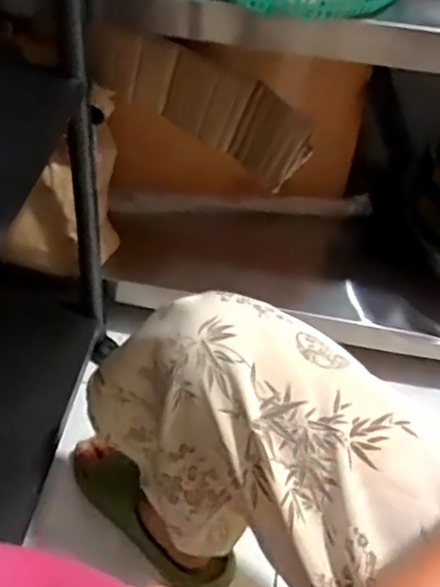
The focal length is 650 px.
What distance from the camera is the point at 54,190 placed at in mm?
884

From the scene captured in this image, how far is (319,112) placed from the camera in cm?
97.5

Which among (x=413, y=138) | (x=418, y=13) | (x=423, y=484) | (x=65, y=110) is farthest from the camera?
(x=413, y=138)

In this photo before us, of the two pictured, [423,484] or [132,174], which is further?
[132,174]

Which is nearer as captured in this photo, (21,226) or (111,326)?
(21,226)

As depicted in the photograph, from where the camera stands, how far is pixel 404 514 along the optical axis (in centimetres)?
46.8

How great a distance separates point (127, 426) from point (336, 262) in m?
0.567

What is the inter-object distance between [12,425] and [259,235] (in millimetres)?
516

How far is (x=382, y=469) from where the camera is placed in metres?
0.477

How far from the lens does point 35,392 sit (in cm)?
83.5

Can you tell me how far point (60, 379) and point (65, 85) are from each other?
37.8 centimetres

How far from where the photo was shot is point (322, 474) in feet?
1.604

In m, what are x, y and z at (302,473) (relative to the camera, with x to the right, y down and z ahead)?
(0.060, 0.130, 0.495)

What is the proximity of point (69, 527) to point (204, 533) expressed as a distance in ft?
0.886

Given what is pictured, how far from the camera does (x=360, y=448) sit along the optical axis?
48.3 cm

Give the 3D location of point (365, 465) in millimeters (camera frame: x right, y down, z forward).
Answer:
(102, 120, 479)

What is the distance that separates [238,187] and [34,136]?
1.288 ft

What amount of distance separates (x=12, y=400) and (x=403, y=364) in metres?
0.605

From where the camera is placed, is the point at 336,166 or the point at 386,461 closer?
the point at 386,461

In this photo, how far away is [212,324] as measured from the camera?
0.524 m

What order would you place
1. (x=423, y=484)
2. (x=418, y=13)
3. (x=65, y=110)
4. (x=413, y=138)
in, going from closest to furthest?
(x=423, y=484)
(x=418, y=13)
(x=65, y=110)
(x=413, y=138)

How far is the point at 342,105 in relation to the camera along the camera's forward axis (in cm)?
95.9

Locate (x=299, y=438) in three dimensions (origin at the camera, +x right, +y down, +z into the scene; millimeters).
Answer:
(58, 104, 493)
